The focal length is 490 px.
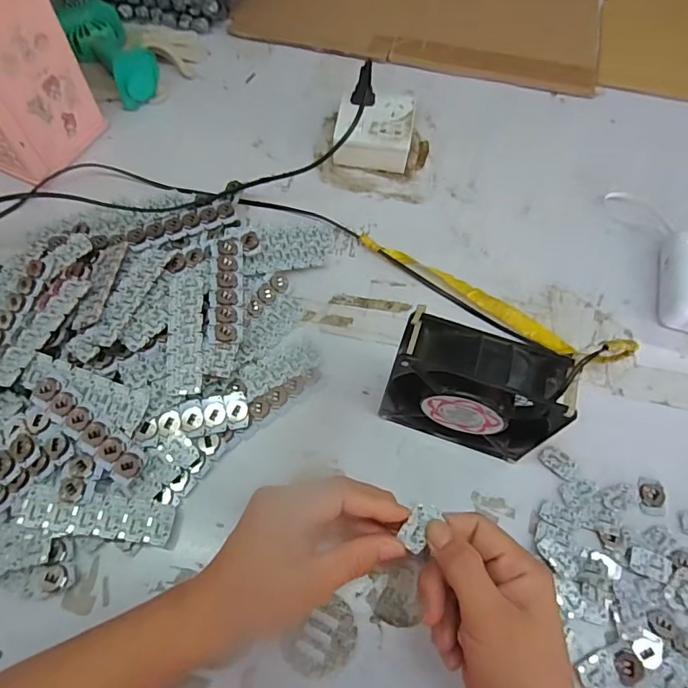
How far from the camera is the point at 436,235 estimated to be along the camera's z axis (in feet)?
1.72

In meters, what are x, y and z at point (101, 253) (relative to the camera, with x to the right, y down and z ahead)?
(-0.233, -0.087, 0.455)

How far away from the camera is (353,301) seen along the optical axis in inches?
18.96

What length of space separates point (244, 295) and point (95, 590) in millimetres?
261

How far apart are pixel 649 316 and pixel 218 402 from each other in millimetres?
418

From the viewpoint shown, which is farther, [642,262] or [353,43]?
[353,43]

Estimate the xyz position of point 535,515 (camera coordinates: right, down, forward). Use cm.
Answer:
(15.0, 13.4, 39.1)

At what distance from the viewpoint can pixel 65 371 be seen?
389 mm

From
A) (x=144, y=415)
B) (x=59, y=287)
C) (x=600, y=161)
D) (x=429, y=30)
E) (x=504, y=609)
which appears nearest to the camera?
(x=504, y=609)

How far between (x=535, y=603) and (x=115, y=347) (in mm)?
354

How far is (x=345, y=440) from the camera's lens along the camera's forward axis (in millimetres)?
416

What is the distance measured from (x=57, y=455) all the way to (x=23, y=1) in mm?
417

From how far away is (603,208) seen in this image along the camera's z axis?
1.751 feet

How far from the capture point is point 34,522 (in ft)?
1.15

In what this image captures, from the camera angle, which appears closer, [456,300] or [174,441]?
[174,441]

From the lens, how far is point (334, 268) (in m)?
0.50

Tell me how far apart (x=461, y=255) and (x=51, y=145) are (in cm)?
46.8

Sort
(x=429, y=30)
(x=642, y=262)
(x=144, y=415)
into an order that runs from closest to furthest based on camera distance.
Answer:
1. (x=144, y=415)
2. (x=642, y=262)
3. (x=429, y=30)

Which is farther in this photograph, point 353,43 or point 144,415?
point 353,43

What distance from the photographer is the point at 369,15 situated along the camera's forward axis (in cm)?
71.4

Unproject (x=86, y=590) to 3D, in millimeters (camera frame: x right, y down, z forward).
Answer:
(-190, 180, 354)

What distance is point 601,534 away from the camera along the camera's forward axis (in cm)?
38.5

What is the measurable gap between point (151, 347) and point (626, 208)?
50.8cm
